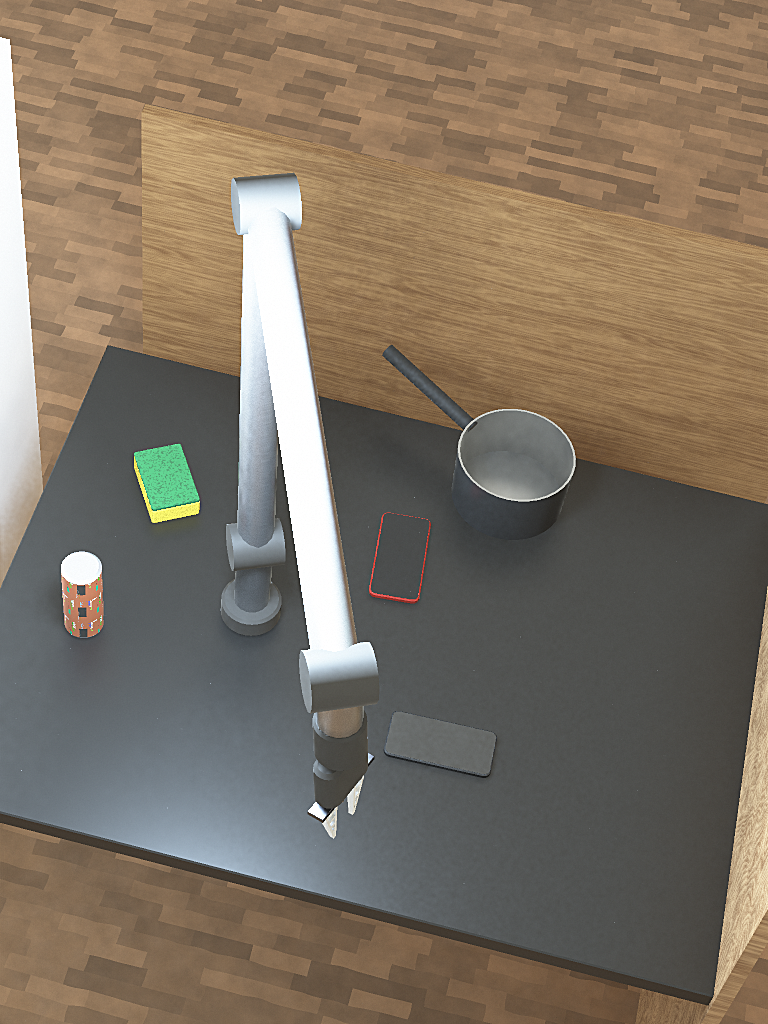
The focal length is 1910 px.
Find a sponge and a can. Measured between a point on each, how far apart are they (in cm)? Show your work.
Sponge: pixel (166, 483), depth ≈ 271.5 cm
Can: pixel (82, 594), depth ≈ 249.9 cm
Gap in the image plane ≈ 17.1 cm
Depth gap = 271.5 − 249.9 = 21.6 cm
Distance = √(gap in the image plane² + depth gap²) = √(17.1² + 21.6²) = 27.5 cm
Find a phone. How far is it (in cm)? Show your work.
Position in the image: (400, 558)
Edges: (375, 553), (424, 562)
Apparent span = √((424 − 375)² + (562 − 553)²) = 50 px
Real span ≈ 6.9 cm
Distance from the camera = focal length × real span ÷ apparent span = 1910 × 6.9 ÷ 50 = 263.6 cm
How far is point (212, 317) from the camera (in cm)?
311.8
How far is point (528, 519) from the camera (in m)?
2.719
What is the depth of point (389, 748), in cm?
251.8
